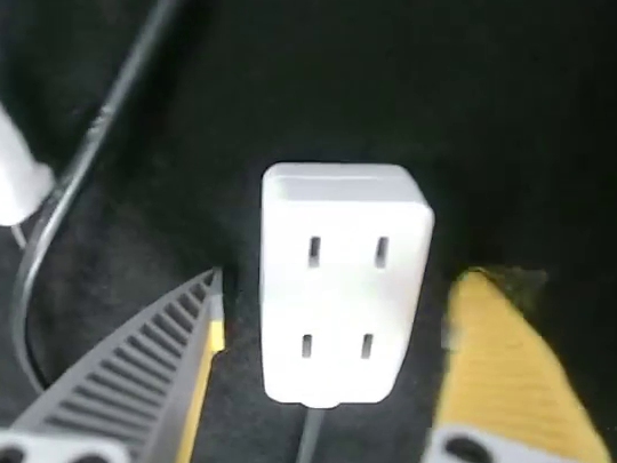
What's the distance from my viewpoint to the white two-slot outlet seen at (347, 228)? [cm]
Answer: It's about 9.4 cm away.
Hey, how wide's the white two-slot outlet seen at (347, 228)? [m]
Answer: Approximately 0.030 m.
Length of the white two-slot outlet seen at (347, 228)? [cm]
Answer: 5.0 cm end to end.
